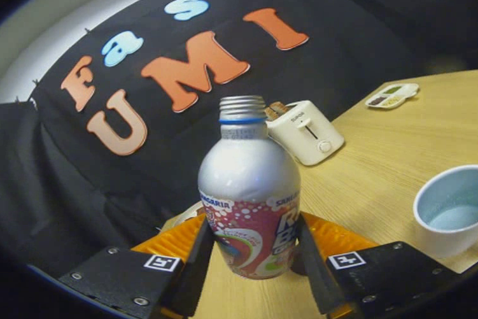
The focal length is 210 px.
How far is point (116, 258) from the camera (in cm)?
6.6
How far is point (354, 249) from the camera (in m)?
0.082
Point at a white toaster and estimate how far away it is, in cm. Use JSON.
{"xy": [309, 136], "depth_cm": 43.9}
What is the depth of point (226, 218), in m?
0.107
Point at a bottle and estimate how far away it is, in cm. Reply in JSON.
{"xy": [249, 181], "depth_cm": 10.0}
